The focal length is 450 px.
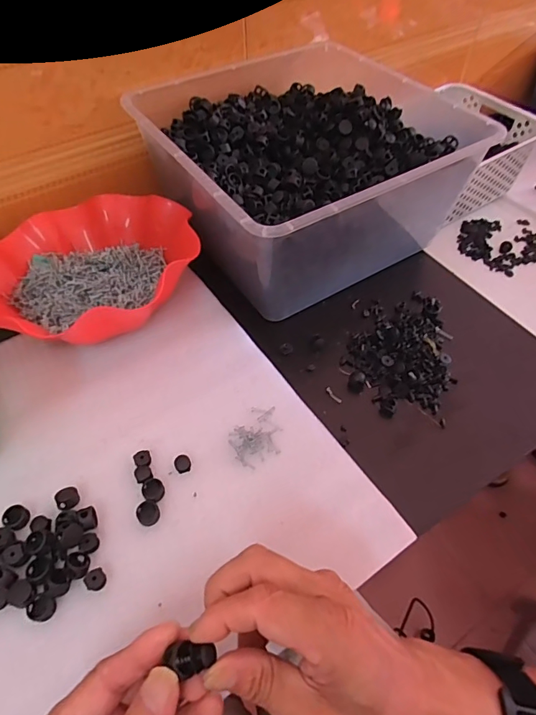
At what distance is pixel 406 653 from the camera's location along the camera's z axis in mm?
252

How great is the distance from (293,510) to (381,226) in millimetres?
292

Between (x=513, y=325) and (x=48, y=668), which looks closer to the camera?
(x=48, y=668)

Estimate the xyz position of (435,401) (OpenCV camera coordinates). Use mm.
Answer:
(156, 41, 416)

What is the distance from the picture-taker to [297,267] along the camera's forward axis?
415 mm

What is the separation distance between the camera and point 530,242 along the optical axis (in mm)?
735

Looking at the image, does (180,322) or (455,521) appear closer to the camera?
(180,322)

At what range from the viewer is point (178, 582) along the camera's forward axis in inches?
12.63

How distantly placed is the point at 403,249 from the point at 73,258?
374 millimetres

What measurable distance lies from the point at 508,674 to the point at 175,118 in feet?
1.970

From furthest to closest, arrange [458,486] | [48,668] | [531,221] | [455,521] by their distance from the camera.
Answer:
1. [455,521]
2. [531,221]
3. [458,486]
4. [48,668]

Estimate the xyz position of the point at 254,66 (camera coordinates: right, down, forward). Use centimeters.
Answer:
(-1.8, -37.0, 56.7)

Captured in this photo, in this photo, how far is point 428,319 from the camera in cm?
47.6

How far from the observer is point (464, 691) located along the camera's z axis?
24.9cm

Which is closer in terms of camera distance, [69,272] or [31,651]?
[31,651]

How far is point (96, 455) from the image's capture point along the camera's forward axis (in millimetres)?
380

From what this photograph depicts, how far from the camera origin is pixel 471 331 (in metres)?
0.475

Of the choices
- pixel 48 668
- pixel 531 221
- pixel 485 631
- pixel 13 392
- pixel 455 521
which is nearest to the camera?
pixel 48 668

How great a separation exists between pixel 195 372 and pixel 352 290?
8.17 inches

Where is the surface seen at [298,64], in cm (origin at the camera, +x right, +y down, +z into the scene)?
(4.2, -40.3, 61.4)

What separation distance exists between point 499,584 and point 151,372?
1.057 metres

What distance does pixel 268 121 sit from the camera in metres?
0.537

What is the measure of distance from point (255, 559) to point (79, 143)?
50.0cm
